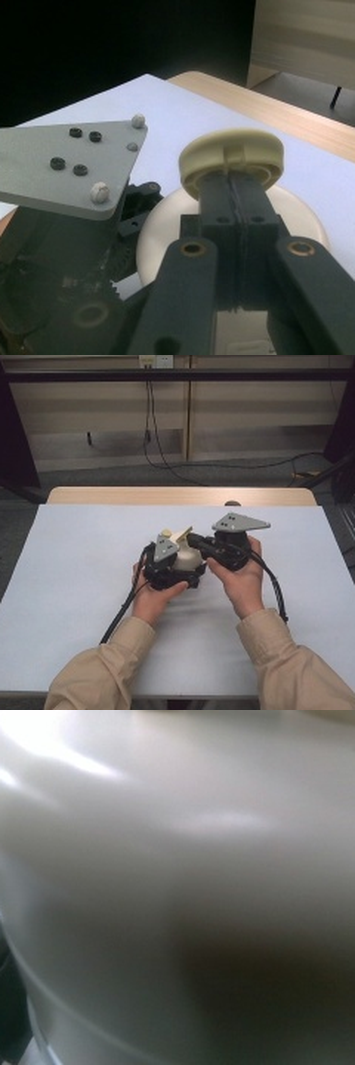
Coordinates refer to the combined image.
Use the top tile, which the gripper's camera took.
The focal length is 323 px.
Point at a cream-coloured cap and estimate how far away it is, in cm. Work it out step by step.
Location: (233, 157)
Edge pixels: (179, 169), (283, 154)
Span in the image = sqrt((283 - 179)^2 + (169 - 154)^2) = 105 px
Physical span: about 3.4 cm
Distance from the camera = focal length * physical span / span in the image = 323 * 3.4 / 105 = 10.5 cm
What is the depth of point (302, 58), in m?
1.432
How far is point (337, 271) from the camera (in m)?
0.061
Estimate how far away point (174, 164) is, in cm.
35.4
